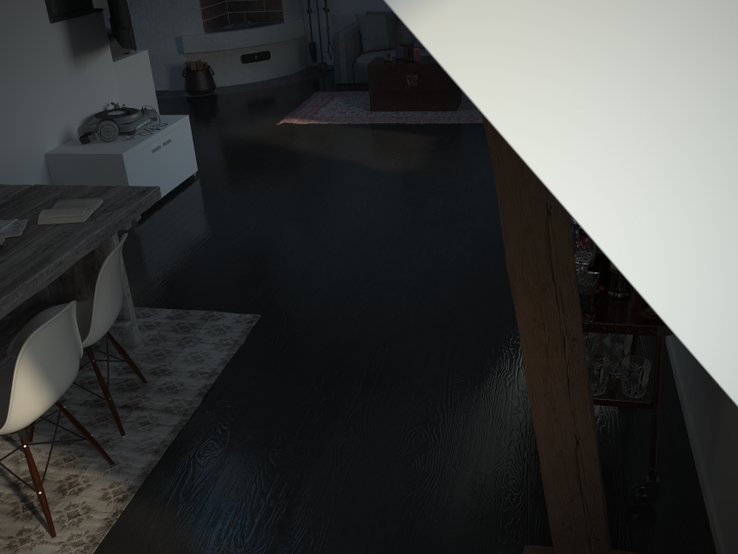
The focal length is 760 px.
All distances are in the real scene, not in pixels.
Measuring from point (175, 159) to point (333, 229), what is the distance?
1.68 meters

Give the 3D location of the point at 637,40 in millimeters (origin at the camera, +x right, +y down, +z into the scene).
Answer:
(263, -232, 740)

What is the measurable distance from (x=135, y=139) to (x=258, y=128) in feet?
7.35

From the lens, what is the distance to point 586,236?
286 cm

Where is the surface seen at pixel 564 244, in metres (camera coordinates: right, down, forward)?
(0.44, -0.07, 1.71)

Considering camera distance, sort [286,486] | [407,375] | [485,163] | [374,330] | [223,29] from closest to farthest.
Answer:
[286,486] < [407,375] < [374,330] < [485,163] < [223,29]

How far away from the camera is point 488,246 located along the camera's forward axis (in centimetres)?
471

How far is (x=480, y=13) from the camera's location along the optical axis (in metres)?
0.76

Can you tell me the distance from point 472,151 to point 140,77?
295 cm

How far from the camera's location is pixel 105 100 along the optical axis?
6090 millimetres

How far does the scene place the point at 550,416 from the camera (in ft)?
6.31

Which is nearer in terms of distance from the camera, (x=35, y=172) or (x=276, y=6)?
(x=35, y=172)

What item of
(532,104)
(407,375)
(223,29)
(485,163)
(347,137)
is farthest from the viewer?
(223,29)

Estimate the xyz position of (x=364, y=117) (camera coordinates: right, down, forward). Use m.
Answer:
(-0.05, -1.64, 7.80)

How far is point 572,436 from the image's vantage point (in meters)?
1.93

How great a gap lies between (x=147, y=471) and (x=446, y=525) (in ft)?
3.89

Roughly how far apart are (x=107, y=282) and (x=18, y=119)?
106 inches

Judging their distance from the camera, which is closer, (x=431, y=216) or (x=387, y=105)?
(x=431, y=216)

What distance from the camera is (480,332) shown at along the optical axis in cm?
377

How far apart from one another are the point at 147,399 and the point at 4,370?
67cm

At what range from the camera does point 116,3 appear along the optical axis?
17.7 ft

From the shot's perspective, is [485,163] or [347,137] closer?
[485,163]

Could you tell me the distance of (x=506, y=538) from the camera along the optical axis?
255 cm
